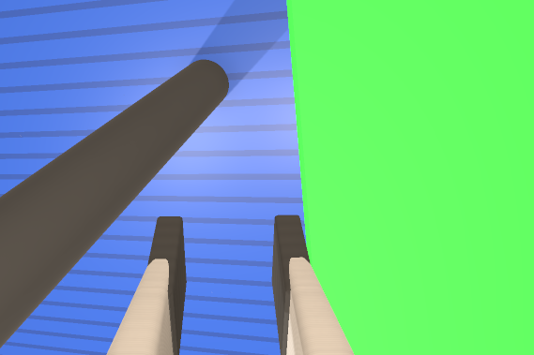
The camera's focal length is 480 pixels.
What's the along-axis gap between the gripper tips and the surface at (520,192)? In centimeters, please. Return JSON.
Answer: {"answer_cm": 6.2}
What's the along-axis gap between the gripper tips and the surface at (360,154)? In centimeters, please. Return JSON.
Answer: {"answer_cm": 7.7}
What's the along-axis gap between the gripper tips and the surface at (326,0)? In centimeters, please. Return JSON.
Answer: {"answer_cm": 8.6}
